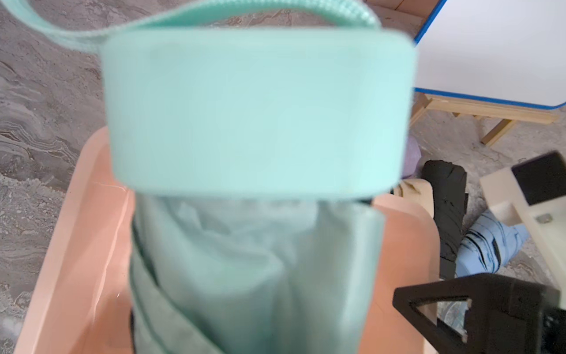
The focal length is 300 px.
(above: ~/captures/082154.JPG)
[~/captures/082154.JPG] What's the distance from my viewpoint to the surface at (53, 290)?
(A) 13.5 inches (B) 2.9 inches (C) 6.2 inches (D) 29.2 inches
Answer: C
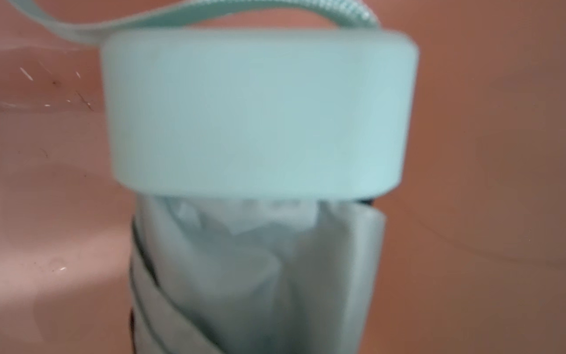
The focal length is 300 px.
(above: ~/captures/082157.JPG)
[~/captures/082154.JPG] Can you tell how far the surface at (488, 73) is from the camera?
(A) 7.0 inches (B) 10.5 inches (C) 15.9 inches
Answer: C
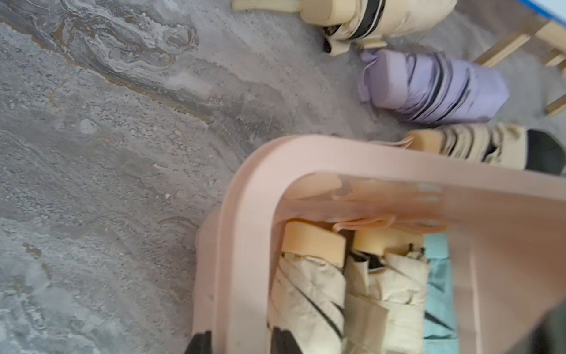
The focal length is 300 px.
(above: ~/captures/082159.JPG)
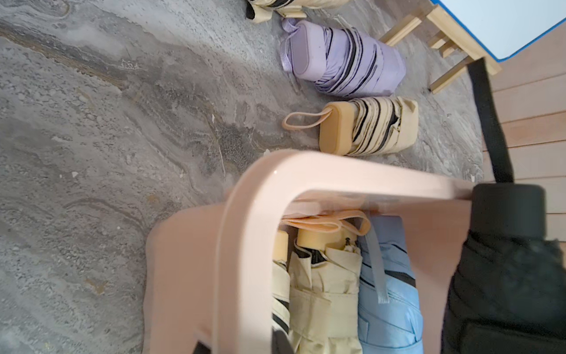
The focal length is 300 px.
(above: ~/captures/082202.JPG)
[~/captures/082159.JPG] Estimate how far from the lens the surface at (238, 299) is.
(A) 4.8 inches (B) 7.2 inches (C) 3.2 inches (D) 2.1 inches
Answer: C
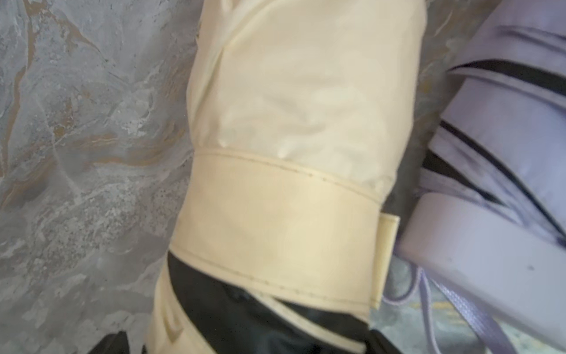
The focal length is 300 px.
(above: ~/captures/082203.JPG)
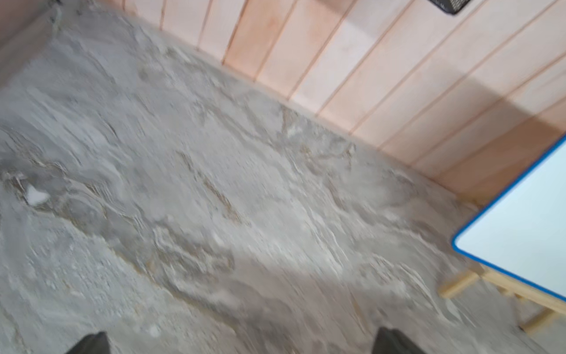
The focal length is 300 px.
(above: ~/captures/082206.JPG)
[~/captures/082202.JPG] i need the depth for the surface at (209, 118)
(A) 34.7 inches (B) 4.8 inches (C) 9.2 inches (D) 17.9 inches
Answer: C
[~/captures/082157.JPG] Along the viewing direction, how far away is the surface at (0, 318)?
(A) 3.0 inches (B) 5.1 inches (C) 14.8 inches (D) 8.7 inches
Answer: B
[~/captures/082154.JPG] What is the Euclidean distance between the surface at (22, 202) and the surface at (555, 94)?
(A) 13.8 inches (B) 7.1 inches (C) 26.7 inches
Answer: C
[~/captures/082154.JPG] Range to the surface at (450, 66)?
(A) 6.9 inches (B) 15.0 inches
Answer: B
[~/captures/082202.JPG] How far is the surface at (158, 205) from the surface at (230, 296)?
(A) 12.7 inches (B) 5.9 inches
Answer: B
